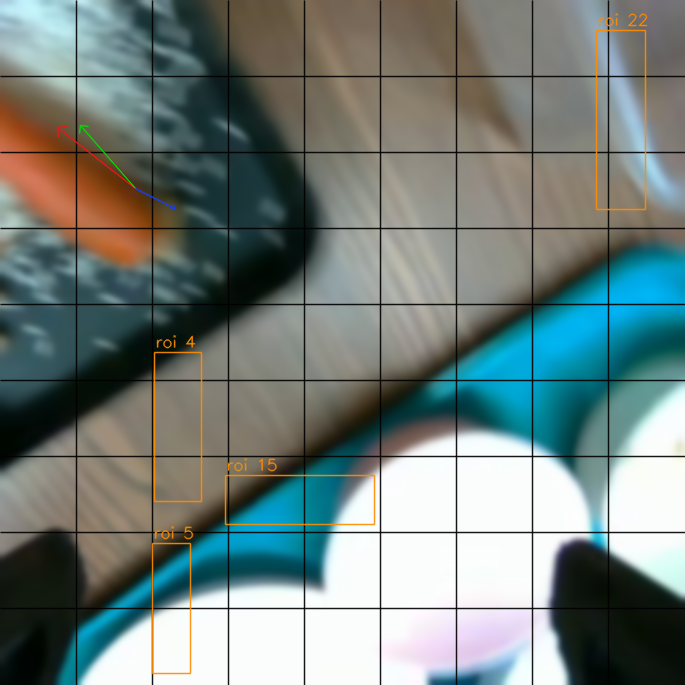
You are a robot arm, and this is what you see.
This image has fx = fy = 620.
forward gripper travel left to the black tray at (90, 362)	160 mm
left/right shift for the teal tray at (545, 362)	right by 109 mm
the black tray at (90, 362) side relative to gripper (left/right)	left
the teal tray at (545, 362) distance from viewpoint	298 mm
